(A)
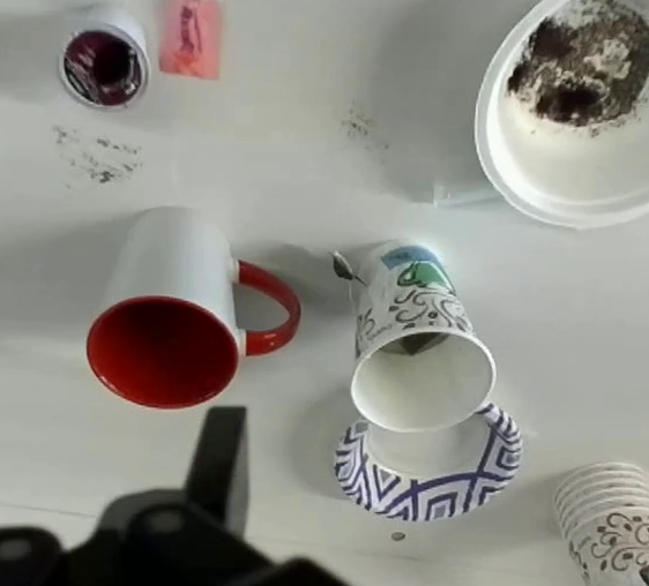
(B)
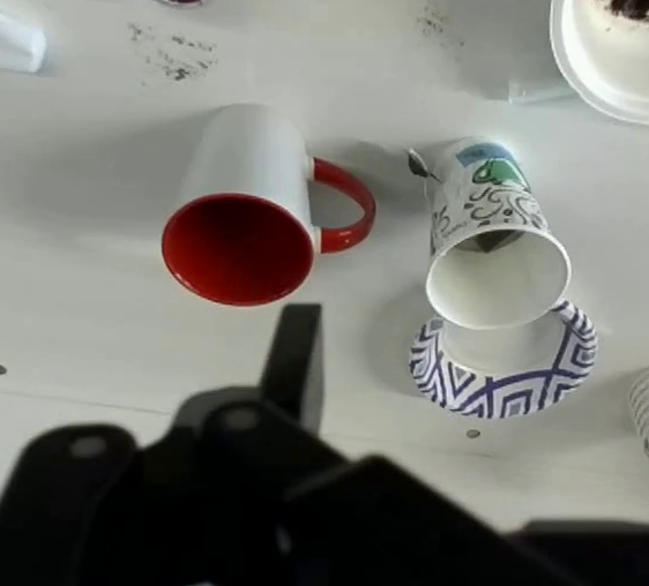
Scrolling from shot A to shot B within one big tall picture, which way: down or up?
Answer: Down
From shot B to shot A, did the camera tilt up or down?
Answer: Up
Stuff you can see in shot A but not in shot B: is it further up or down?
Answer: Up
